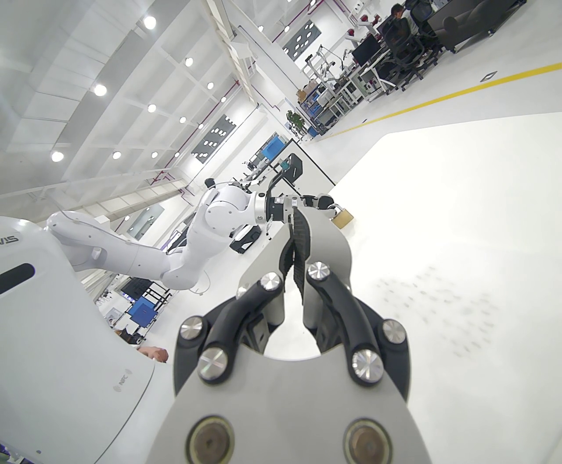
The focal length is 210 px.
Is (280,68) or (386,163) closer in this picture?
(386,163)

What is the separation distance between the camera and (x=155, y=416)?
1.024ft

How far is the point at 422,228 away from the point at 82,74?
4.26 m

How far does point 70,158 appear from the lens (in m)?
3.27

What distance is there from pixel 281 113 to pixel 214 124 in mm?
2008

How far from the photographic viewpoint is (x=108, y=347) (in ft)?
1.08

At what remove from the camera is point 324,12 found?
5638mm

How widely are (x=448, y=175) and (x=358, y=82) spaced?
636.4 centimetres

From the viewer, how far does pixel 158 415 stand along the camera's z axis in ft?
1.03

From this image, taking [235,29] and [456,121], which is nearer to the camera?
[456,121]

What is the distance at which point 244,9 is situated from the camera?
4193 mm

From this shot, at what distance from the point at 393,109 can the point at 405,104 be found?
0.38 m

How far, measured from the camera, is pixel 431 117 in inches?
87.28

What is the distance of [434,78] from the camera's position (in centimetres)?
296.7

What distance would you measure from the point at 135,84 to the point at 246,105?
3.22 meters

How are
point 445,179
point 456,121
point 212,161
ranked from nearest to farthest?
point 445,179, point 456,121, point 212,161

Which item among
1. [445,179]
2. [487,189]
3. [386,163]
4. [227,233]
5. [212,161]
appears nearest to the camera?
[487,189]

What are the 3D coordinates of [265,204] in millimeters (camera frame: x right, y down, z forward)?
(-44, -42, 445)

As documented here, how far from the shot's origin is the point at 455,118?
1.84m

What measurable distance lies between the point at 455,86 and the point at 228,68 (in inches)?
214.66

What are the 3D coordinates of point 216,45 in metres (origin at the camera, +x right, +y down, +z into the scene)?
(-1.599, -3.992, 4.423)

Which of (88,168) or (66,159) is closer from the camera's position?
(66,159)

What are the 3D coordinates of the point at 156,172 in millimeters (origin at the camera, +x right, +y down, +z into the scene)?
(-3722, -1483, 5789)
